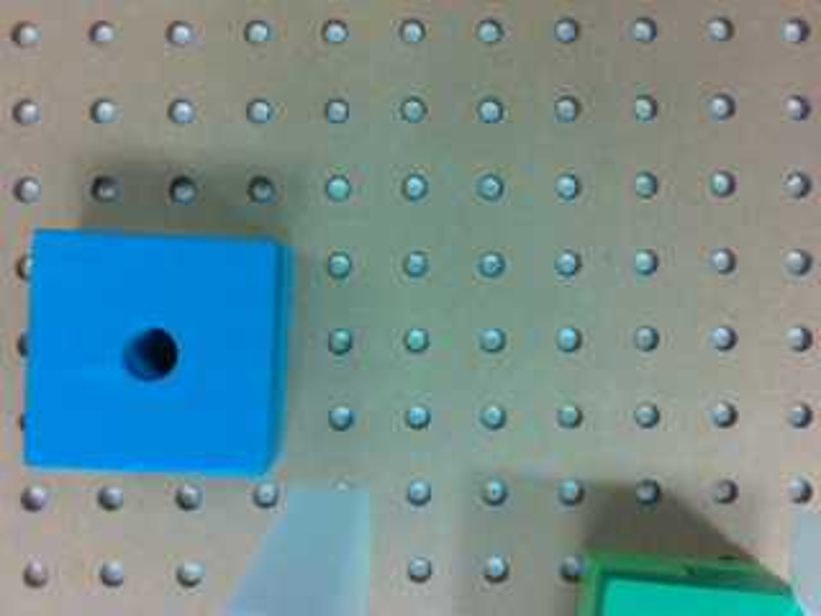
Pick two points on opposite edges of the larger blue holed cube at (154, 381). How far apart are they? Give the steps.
Actual span ≈ 6.7 cm
Opposite edges: (151, 468), (161, 238)
Apparent span = √((161 - 151)² + (468 - 238)²) = 230 px
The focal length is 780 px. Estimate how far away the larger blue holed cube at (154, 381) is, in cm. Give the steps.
Depth = focal length × actual span / apparent span = 780 × 6.7 / 230 = 22.7 cm
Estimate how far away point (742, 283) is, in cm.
26.1
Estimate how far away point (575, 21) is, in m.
0.259
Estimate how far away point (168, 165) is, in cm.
26.0
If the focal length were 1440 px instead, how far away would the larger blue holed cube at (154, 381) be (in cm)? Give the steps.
Depth = focal length × actual span / apparent span = 1440 × 6.7 / 230 = 41.9 cm
